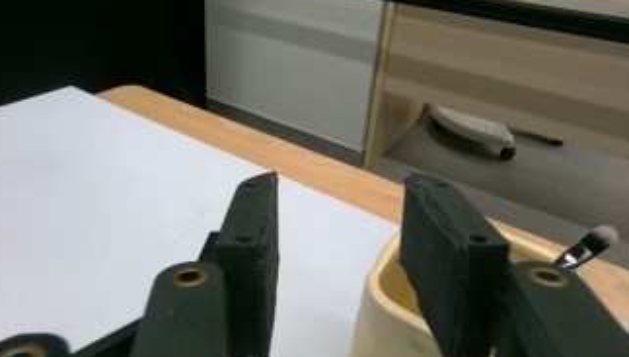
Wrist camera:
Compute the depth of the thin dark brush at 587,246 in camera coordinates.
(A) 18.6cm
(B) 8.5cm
A
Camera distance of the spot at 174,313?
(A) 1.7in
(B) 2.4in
B
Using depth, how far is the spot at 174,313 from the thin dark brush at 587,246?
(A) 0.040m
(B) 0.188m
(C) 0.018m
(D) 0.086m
B
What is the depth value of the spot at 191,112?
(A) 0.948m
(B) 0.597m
B
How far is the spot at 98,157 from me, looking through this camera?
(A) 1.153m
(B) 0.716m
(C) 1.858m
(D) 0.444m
D
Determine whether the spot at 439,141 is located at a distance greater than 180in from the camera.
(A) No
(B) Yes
A
